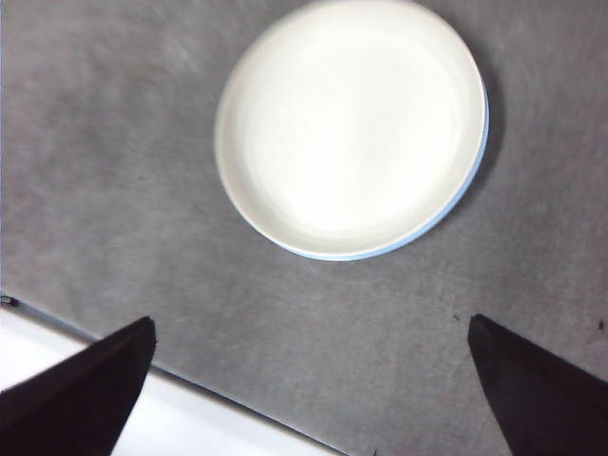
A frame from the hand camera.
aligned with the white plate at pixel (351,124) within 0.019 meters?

no

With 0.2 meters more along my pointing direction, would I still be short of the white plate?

yes

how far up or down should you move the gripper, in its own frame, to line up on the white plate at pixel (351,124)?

0.024 meters up

